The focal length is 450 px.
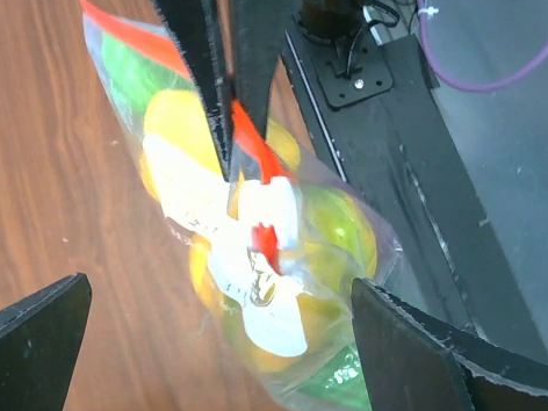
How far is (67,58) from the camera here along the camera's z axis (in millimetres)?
524

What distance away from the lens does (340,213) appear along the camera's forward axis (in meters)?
0.183

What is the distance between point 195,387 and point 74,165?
0.273 meters

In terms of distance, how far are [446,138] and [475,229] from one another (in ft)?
0.310

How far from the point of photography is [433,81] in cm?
48.1

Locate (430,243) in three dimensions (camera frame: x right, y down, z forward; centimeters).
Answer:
(15.0, 3.7, 44.6)

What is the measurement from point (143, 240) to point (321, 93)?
0.804 feet

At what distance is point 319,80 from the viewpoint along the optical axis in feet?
1.592

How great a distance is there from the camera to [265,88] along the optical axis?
0.424 feet

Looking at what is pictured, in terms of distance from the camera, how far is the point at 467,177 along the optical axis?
1.499ft

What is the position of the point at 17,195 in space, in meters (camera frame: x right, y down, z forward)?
(-0.289, -0.011, 0.490)

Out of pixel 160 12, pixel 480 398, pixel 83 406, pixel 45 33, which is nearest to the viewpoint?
pixel 480 398

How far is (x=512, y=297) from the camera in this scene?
0.429 m

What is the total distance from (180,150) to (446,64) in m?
0.390

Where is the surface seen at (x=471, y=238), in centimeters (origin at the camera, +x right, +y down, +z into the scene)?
(18.8, 3.2, 44.3)

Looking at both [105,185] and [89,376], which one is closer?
[89,376]

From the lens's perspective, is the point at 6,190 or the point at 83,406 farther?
the point at 6,190

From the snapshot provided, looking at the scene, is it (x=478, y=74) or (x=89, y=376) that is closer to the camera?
(x=89, y=376)

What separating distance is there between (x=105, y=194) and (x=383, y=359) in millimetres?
428

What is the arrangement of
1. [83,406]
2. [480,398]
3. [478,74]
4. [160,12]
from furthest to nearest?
[478,74] > [83,406] > [160,12] > [480,398]

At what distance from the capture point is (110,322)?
1.483 feet

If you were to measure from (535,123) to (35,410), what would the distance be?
49.6 cm

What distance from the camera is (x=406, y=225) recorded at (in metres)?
0.453
